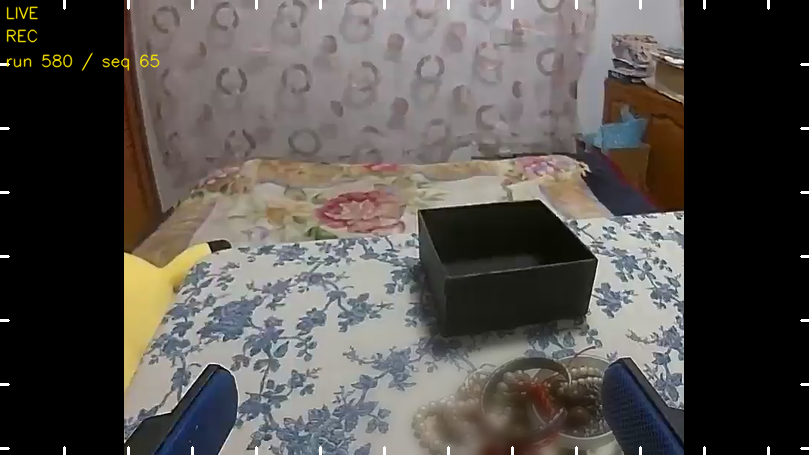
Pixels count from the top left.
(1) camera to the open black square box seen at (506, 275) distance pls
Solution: The distance from the camera to the open black square box seen at (506, 275) is 34 centimeters.
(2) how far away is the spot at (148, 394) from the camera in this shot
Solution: The spot at (148, 394) appears at a camera distance of 30 centimeters.
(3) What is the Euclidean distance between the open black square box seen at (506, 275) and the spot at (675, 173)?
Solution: The open black square box seen at (506, 275) and the spot at (675, 173) sit about 179 centimeters from each other.
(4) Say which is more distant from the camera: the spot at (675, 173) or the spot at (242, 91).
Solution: Between the spot at (242, 91) and the spot at (675, 173), the one that lies farther from the camera is the spot at (242, 91).
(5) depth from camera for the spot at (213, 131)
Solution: The camera sees the spot at (213, 131) at a depth of 213 centimeters.
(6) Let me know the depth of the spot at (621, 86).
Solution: The camera's distance to the spot at (621, 86) comes out to 207 centimeters.
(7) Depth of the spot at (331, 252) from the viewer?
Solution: Looking through the camera, the spot at (331, 252) is about 49 centimeters away.
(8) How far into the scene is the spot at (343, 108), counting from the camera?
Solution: The spot at (343, 108) appears at a camera distance of 217 centimeters.
